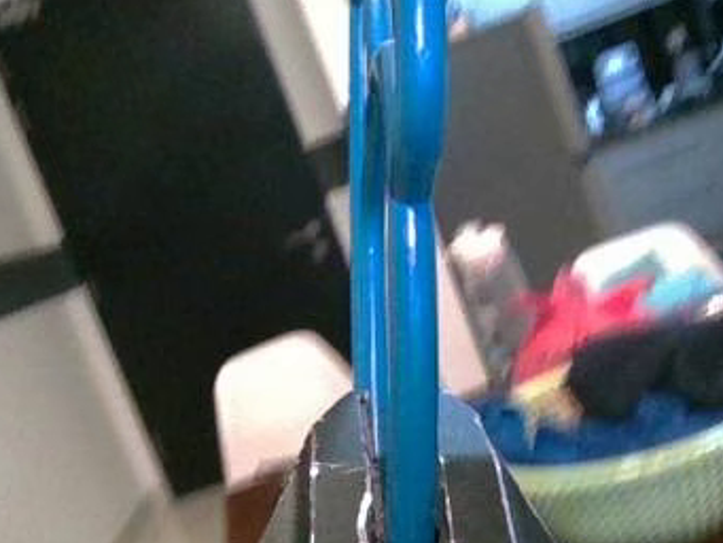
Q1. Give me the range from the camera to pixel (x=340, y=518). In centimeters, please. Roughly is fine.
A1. Close to 8 centimeters.

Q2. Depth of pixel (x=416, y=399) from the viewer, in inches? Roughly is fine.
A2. Looks like 3 inches.

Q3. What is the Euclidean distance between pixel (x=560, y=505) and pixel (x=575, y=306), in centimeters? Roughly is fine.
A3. About 50 centimeters, straight-line.

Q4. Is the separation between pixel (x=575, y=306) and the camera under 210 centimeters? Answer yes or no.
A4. yes

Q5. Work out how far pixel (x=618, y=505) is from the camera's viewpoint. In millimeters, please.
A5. I'd estimate 550 millimeters.

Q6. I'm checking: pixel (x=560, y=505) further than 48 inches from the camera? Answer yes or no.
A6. no

